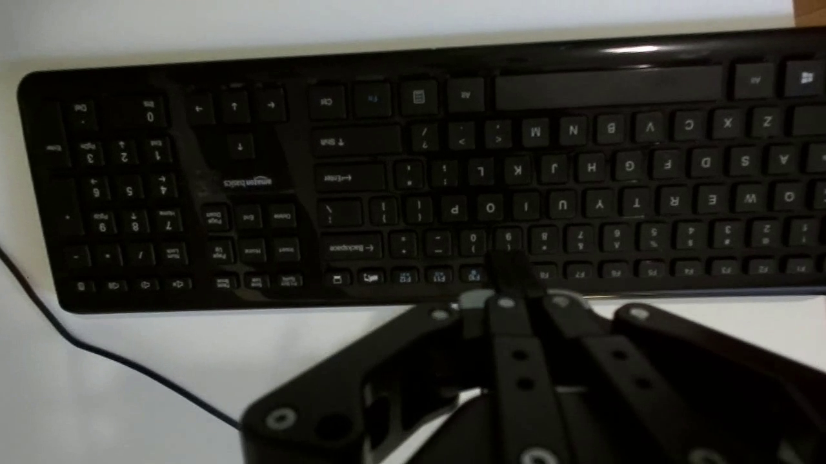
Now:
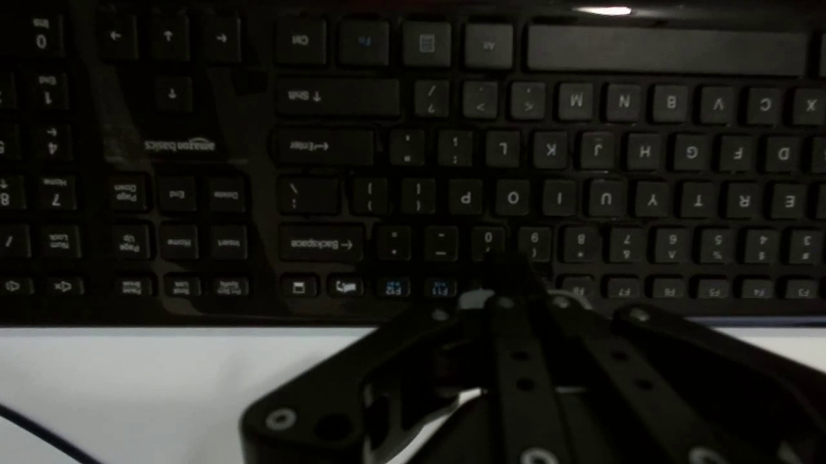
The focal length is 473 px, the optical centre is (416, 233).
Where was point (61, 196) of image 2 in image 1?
[172, 223]
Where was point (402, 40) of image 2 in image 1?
[400, 97]
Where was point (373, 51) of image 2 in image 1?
[380, 105]
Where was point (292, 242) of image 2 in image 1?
[330, 247]
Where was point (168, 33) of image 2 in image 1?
[234, 104]
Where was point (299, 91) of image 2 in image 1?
[327, 139]
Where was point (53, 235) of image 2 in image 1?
[169, 249]
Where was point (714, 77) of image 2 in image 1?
[646, 105]
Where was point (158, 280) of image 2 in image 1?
[240, 277]
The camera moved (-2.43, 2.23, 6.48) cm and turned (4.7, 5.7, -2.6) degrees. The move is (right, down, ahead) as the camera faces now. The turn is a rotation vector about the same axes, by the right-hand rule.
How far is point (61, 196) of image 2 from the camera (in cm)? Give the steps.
In image 1: (172, 223)
Lens distortion: small
Corrected for the turn = (172, 223) rotated by (-4.7, -5.7, 2.6) degrees = (109, 250)
Disparity in y = 250 - 196 = 54 px
Pixels from centre = 250 - 233 = 17 px
Depth = (focal length * move down - pixels from centre * move ahead) / disparity = (473 * 2.23 - 17 * 6.48) / 54 = (1054.79 - 110.16) / 54 = 944.63 / 54 = 17.5 cm
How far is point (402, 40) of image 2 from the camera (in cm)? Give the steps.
In image 1: (400, 97)
Lens distortion: small
Corrected for the turn = (400, 97) rotated by (-4.7, -5.7, 2.6) degrees = (359, 136)
Disparity in y = 136 - 40 = 96 px
Pixels from centre = 136 - 233 = -97 px
Depth = (focal length * move down - pixels from centre * move ahead) / disparity = (473 * 2.23 - (-97) * 6.48) / 96 = (1054.79 - (-628.56)) / 96 = 1683.35 / 96 = 17.5 cm
